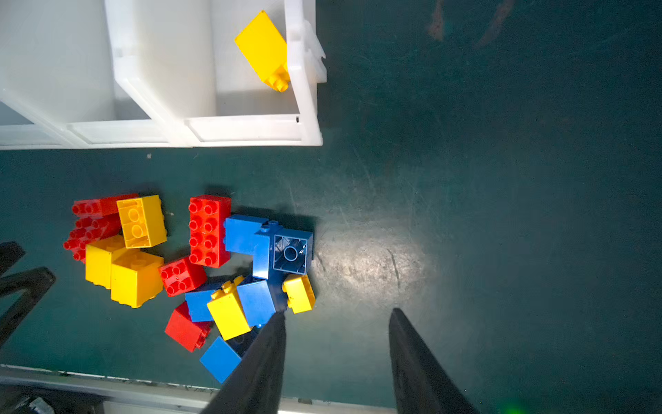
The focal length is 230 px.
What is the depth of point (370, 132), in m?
0.21
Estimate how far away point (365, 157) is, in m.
0.21
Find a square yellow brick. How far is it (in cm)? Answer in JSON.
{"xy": [104, 250], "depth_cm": 24.0}
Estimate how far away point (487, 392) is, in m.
0.22
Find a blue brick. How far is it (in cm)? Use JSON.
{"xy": [242, 226], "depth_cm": 22.7}
